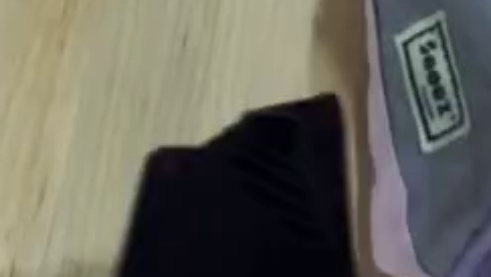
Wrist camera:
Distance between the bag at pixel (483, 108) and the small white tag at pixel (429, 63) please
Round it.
2 centimetres.

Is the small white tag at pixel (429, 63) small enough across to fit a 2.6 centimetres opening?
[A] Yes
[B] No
[A]

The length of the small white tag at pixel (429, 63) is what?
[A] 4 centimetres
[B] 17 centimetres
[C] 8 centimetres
[A]

